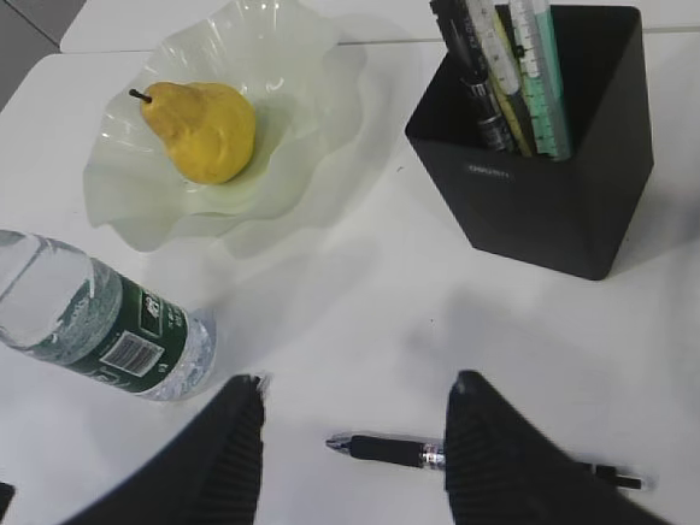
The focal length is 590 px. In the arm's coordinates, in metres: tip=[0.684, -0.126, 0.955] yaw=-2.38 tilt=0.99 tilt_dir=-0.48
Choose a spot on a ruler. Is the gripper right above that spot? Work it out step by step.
Ruler: pixel (542, 89)
Where the gripper would land: (519, 490)
Error right in the image ~ 0.048 m
Error up in the image ~ 0.153 m
Image right, in the arm's axes = (cos(yaw), sin(yaw)) = (cos(-2.38), sin(-2.38)) = (-0.724, -0.690)
Image up, in the arm's axes = (-sin(yaw), cos(yaw)) = (0.690, -0.724)
Move = error right * image right + error up * image up = 0.048 * (-0.724, -0.690) + 0.153 * (0.690, -0.724) = (0.071, -0.144) m
Goal = tip + move = (0.684, -0.126) + (0.071, -0.144) = (0.755, -0.270) m
Length of the move = sqrt(0.071**2 + (-0.144)**2) = 0.161 m
Lined up (within 0.02 m)? 0.161 >= 0.02, so no
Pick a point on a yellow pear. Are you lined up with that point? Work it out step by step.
Yellow pear: pixel (203, 121)
Where the gripper would land: (519, 490)
Error right in the image ~ -0.171 m
Error up in the image ~ 0.249 m
Image right, in the arm's axes = (cos(yaw), sin(yaw)) = (cos(-2.38), sin(-2.38)) = (-0.724, -0.690)
Image up, in the arm's axes = (-sin(yaw), cos(yaw)) = (0.690, -0.724)
Move = error right * image right + error up * image up = -0.171 * (-0.724, -0.690) + 0.249 * (0.690, -0.724) = (0.296, -0.062) m
Goal = tip + move = (0.684, -0.126) + (0.296, -0.062) = (0.980, -0.188) m
Length of the move = sqrt(0.296**2 + (-0.062)**2) = 0.302 m
Lined up (within 0.02 m)? 0.302 >= 0.02, so no
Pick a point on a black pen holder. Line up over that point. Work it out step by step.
Black pen holder: pixel (542, 211)
Where the gripper would land: (519, 490)
Error right in the image ~ 0.037 m
Error up in the image ~ 0.101 m
Image right, in the arm's axes = (cos(yaw), sin(yaw)) = (cos(-2.38), sin(-2.38)) = (-0.724, -0.690)
Image up, in the arm's axes = (-sin(yaw), cos(yaw)) = (0.690, -0.724)
Move = error right * image right + error up * image up = 0.037 * (-0.724, -0.690) + 0.101 * (0.690, -0.724) = (0.043, -0.099) m
Goal = tip + move = (0.684, -0.126) + (0.043, -0.099) = (0.727, -0.225) m
Length of the move = sqrt(0.043**2 + (-0.099)**2) = 0.108 m
Already lined up (within 0.02 m)? 0.108 >= 0.02, so no
